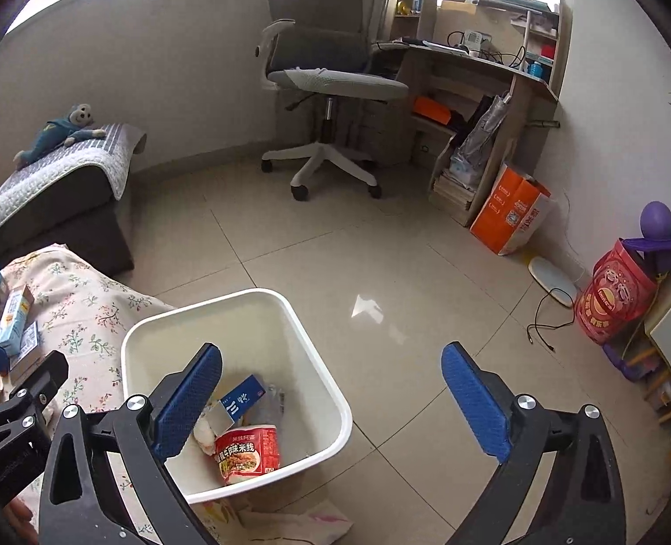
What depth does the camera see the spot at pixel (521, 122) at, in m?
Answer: 0.814 meters
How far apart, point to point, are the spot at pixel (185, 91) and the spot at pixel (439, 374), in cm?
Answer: 141.4 centimeters
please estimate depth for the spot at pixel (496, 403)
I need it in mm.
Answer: 66 millimeters
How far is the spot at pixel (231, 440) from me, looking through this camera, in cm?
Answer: 34.0 centimeters
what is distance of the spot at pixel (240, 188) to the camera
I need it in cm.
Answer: 105.8 centimeters
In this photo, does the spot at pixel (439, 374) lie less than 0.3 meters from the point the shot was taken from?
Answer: nope
